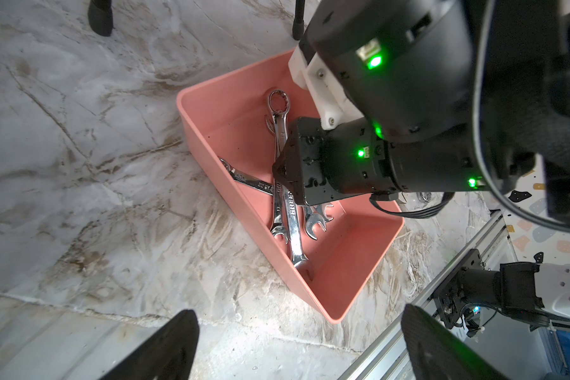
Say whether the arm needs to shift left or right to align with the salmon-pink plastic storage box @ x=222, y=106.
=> Should be left.
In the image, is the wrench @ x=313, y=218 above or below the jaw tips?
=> The wrench @ x=313, y=218 appears above the jaw tips in the image.
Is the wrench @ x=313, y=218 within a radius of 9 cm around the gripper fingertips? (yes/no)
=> No.
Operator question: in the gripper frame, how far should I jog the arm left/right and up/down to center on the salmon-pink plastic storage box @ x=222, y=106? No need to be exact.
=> Move the gripper 3 in to the left and 3 in up.
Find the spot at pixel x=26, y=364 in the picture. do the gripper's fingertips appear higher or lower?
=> In the picture, the gripper's fingertips appear higher than the spot at pixel x=26, y=364.
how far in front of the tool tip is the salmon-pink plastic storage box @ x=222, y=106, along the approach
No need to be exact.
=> That'd be 7 in.
